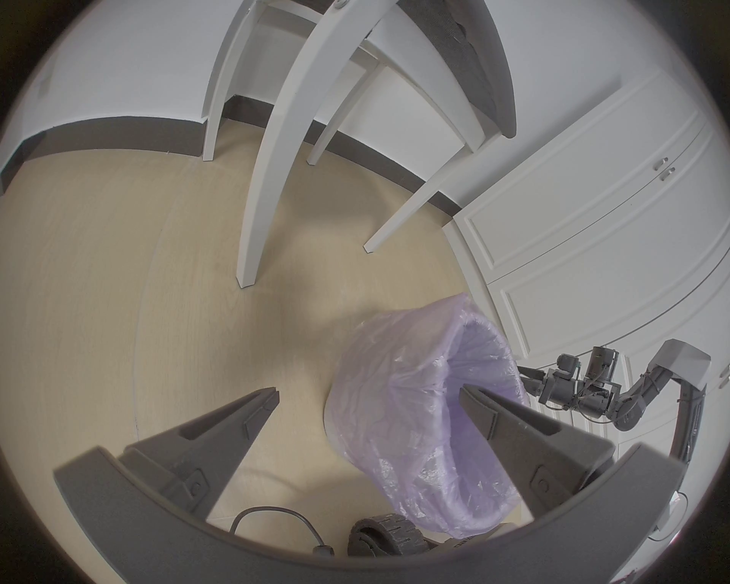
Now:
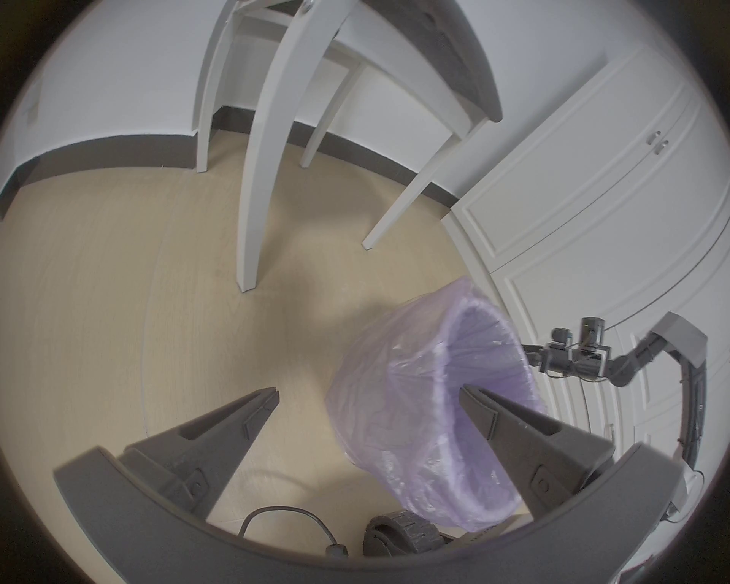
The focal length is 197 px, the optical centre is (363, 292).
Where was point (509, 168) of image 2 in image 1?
[514, 182]
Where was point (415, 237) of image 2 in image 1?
[416, 243]
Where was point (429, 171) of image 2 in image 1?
[438, 180]
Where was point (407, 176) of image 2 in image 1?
[413, 182]
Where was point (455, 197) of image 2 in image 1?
[458, 207]
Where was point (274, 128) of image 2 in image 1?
[293, 123]
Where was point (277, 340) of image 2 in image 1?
[273, 338]
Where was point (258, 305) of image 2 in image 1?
[256, 302]
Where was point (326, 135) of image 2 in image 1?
[336, 133]
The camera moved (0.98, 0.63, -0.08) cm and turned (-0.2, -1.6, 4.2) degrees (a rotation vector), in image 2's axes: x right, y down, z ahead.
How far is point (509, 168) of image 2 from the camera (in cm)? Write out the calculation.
Match in image 1: (514, 182)
Lens distortion: too large to triangulate
Estimated depth ~ 64.3 cm
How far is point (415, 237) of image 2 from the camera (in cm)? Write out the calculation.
Match in image 1: (416, 243)
Lens distortion: small
Without the rotation = (416, 243) rotated by (0.2, 1.6, -4.2) degrees = (418, 238)
Parallax in x = 418 - 415 = 3 px, too small to triangulate
Estimated depth ~ 73.0 cm
